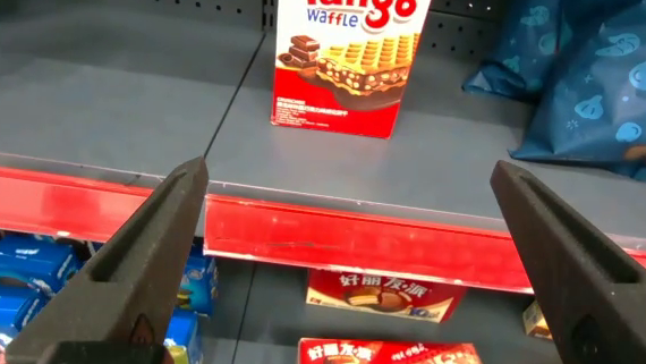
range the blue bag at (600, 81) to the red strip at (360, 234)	237mm
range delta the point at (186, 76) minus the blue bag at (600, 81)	58mm
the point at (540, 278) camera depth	96mm
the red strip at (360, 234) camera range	255mm
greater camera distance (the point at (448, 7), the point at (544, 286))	the point at (448, 7)
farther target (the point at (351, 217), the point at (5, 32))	the point at (5, 32)
